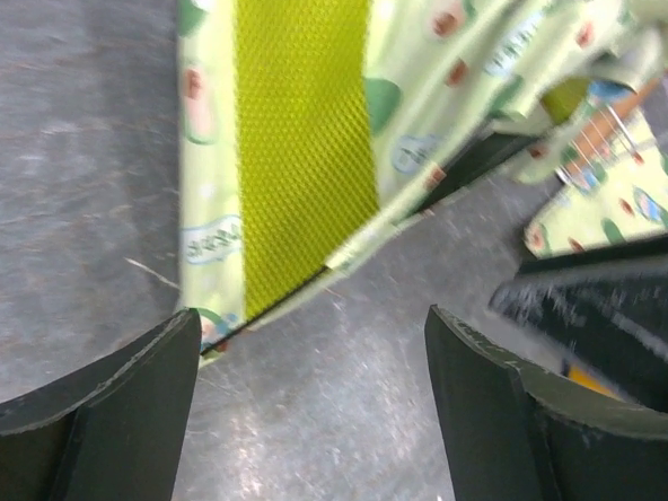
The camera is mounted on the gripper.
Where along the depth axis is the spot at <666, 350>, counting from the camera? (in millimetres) 175
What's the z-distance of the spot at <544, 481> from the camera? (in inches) 2.9
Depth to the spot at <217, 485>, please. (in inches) 11.6
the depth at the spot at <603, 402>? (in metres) 0.082
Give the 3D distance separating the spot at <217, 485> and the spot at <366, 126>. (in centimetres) 23.5
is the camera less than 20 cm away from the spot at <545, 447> Yep
